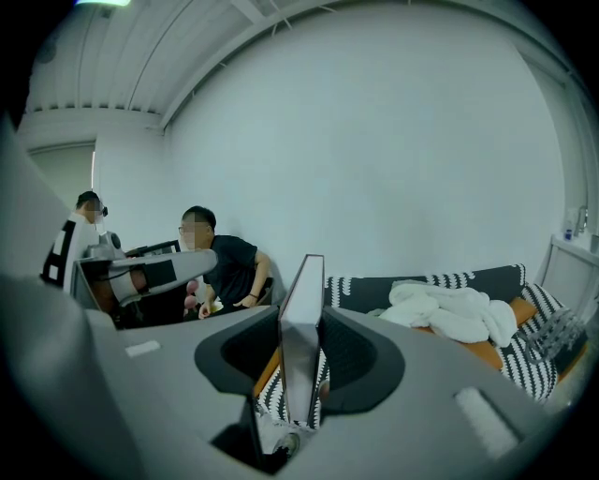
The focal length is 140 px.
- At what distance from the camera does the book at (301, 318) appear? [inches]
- Along the camera's viewing axis, the book at (301, 318) is 3.7 in out.
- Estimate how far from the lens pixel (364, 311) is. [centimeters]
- Measured from the camera, pixel (364, 311) is 67.7 cm away.
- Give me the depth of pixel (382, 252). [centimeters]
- Pixel (382, 252) lies at roughly 67.7 cm from the camera.
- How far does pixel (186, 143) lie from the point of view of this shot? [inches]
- Seen from the camera, pixel (186, 143) lies at a depth of 44.3 in.
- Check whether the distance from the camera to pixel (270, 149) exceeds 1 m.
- no
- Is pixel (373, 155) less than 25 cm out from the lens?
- no
